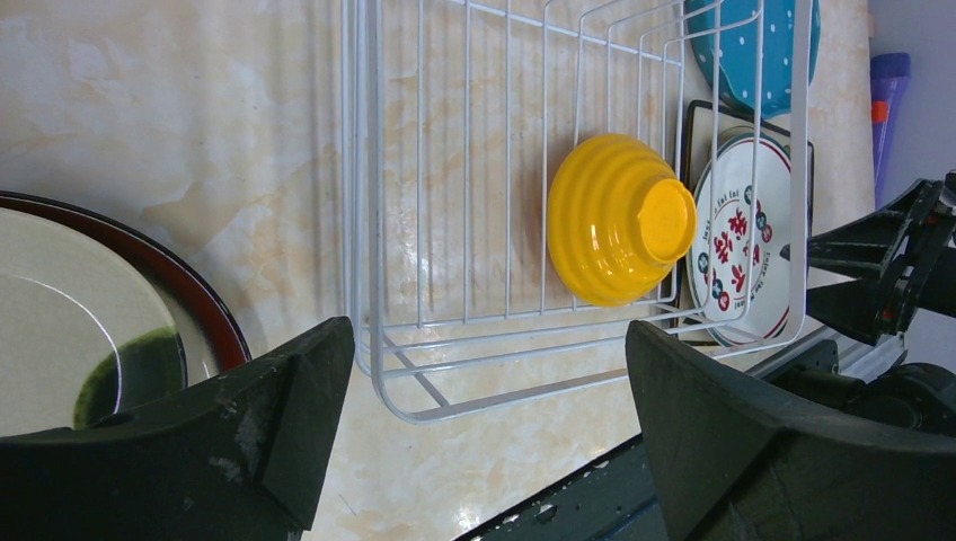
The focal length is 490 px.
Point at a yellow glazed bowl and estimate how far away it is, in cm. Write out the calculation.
Pixel: (622, 213)
Edge pixels: (555, 268), (670, 169)
Size in pixels = √((670 - 555)² + (268 - 169)²) = 152 px
Physical size ≈ 10.1 cm
Distance = focal length × physical size / size in pixels = 490 × 10.1 / 152 = 32.6 cm
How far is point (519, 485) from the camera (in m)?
0.360
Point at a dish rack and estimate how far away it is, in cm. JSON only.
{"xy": [486, 81], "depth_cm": 32.7}
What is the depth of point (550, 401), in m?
0.371
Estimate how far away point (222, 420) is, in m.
0.077
